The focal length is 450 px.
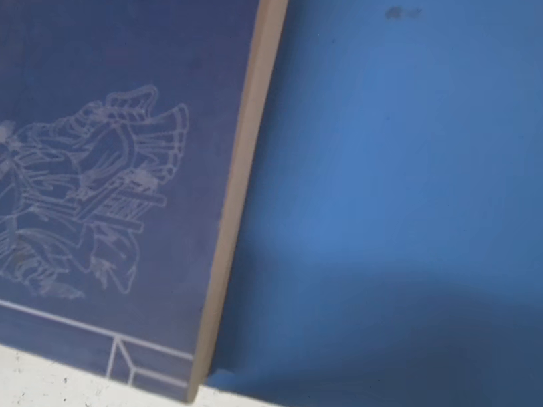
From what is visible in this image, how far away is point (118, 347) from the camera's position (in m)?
0.096

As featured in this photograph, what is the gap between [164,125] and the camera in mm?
102

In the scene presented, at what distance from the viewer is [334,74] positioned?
13.4 cm

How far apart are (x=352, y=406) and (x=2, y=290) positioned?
87 mm

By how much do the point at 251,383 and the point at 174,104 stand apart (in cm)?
6.6

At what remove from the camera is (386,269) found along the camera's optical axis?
115 millimetres

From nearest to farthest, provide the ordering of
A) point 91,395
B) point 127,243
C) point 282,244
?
point 127,243
point 282,244
point 91,395

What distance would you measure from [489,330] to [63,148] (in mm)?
108

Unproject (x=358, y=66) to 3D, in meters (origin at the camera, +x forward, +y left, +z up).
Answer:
(0.134, -0.024, 0.036)

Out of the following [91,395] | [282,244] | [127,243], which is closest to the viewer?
[127,243]

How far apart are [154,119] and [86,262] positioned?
35 millimetres

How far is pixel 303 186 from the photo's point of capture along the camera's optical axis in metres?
0.124

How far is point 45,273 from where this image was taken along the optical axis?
10.2cm

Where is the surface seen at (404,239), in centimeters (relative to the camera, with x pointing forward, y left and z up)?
(11.7, -3.3, -0.9)

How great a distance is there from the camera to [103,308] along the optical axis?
98mm

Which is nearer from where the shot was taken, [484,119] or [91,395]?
[484,119]

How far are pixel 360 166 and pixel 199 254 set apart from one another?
52 mm

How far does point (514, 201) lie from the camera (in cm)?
11.7

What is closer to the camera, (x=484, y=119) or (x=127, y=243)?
(x=127, y=243)

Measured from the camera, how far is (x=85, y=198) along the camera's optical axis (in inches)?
4.06

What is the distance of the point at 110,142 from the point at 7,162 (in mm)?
29

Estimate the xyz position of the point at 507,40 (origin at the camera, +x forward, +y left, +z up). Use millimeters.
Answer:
(131, -63, 41)
